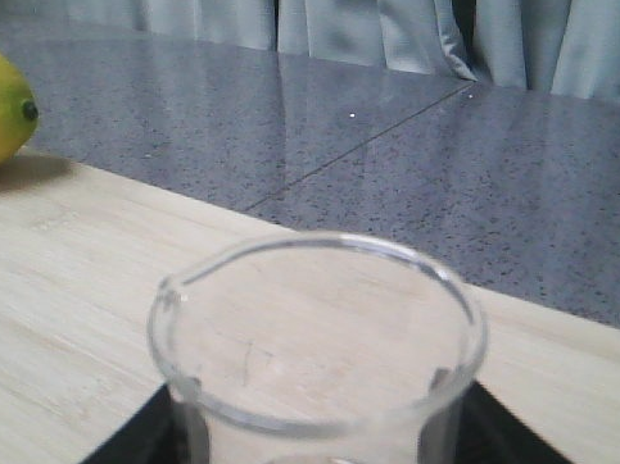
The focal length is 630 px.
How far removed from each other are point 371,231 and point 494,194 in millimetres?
76

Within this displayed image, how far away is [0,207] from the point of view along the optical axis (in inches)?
10.42

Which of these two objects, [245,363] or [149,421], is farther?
[245,363]

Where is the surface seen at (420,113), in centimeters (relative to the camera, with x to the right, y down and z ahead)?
(7.8, -8.4, 44.6)

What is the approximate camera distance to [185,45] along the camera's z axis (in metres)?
0.646

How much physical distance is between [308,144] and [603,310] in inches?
8.30

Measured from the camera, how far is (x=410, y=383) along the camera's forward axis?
0.421 feet

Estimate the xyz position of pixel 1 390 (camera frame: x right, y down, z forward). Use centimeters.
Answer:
(-8.0, 4.1, 16.5)

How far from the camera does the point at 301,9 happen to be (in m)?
0.591

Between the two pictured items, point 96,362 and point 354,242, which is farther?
point 96,362

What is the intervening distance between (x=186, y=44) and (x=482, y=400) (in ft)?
2.015

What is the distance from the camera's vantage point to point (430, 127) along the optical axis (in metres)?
0.414

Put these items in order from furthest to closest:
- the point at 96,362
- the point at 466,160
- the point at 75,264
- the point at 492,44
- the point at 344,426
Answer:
1. the point at 492,44
2. the point at 466,160
3. the point at 75,264
4. the point at 96,362
5. the point at 344,426

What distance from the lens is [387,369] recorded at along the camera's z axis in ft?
0.426

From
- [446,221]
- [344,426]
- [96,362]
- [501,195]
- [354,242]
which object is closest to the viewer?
[344,426]

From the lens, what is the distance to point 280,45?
0.624 metres

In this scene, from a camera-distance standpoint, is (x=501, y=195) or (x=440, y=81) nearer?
(x=501, y=195)

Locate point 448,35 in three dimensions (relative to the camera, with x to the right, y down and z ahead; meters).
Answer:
(0.111, -0.158, 0.509)

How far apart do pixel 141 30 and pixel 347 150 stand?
0.448 metres

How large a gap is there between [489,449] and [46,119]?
0.412 metres

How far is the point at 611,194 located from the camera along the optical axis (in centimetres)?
31.8

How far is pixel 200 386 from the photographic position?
10.3 centimetres

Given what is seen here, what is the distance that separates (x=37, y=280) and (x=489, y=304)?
0.149m
